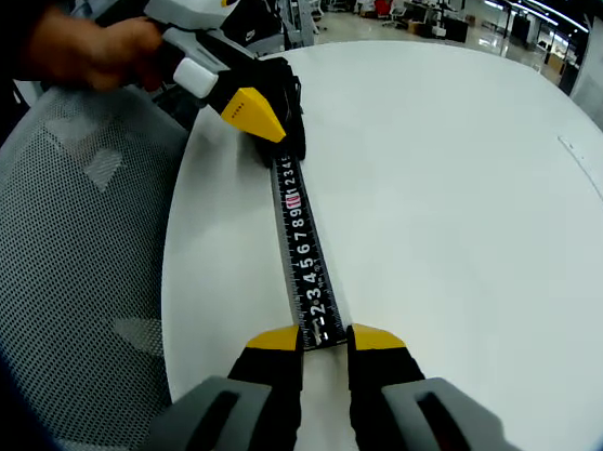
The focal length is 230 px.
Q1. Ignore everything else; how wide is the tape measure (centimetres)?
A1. 2.5

